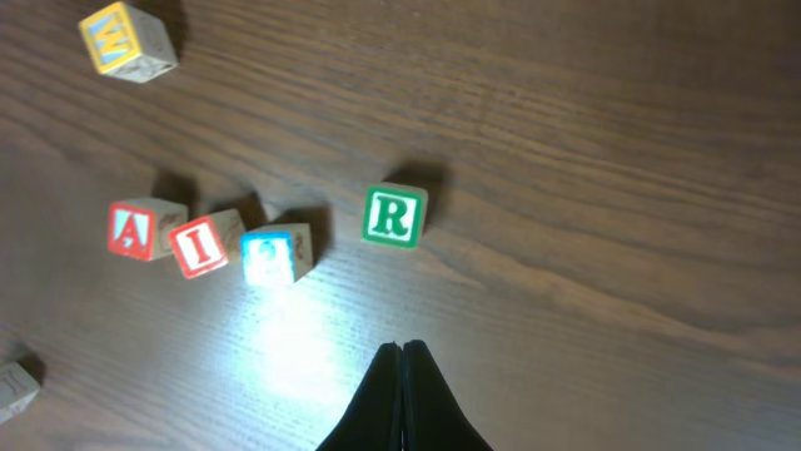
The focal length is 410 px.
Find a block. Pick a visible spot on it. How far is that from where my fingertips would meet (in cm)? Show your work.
Where the fingertips would meet: pixel (395, 372), depth ≈ 9.5 cm
Block: pixel (127, 39), depth ≈ 21.8 cm
Forward = object depth - fingertip depth = 21.8 - 9.5 = 12.3 cm
Right of the fingertips ≈ -14.6 cm
Down from the fingertips ≈ -13.4 cm
Straight-line distance = sqrt(forward^2 + right^2 + down^2) = sqrt(12.3^2 + (-14.6)^2 + (-13.4)^2) = 23.3 cm
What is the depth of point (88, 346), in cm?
29.2
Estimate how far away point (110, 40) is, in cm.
21.9
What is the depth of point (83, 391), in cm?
29.9
